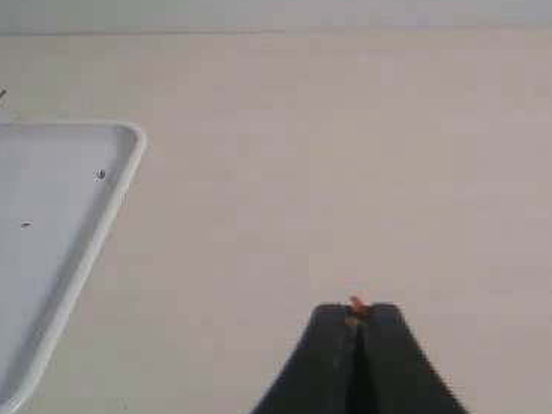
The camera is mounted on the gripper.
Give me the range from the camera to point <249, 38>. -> About 26 inches
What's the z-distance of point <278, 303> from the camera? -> About 15 inches
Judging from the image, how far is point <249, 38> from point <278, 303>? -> About 13 inches
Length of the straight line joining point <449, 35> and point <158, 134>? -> About 11 inches
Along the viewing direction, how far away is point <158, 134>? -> About 21 inches
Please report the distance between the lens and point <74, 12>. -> About 26 inches
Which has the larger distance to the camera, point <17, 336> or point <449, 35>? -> Point <449, 35>
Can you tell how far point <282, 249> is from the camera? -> About 17 inches
